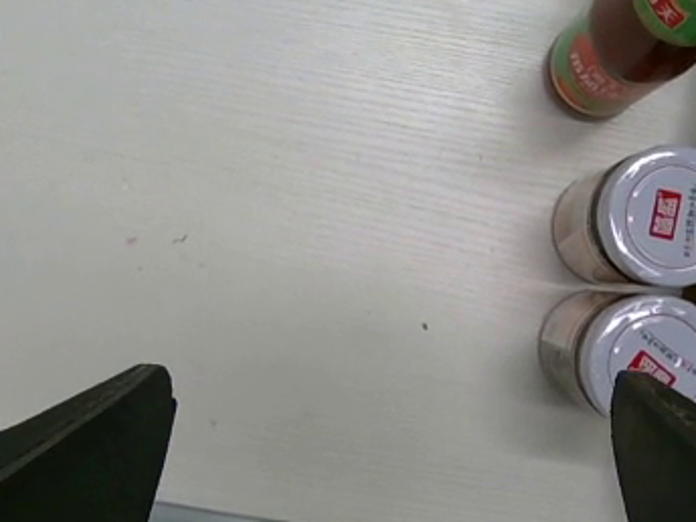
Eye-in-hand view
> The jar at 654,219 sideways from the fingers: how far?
right: 10.5 cm
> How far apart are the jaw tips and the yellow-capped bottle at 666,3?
20.6 cm
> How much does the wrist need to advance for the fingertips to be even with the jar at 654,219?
15.8 cm
